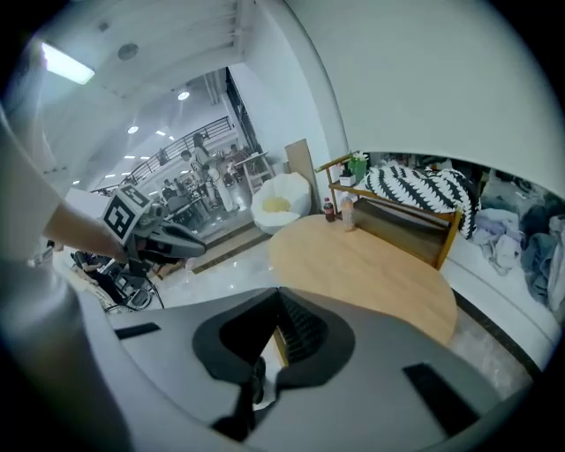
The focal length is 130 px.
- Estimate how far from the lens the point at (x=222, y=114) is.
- 3.29 m
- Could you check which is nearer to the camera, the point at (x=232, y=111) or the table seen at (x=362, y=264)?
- the table seen at (x=362, y=264)
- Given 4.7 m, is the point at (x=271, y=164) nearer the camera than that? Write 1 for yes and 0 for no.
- 1
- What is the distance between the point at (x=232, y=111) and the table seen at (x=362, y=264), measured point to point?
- 4.84 m
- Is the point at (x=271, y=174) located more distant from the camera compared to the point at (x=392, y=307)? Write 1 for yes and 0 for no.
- 1
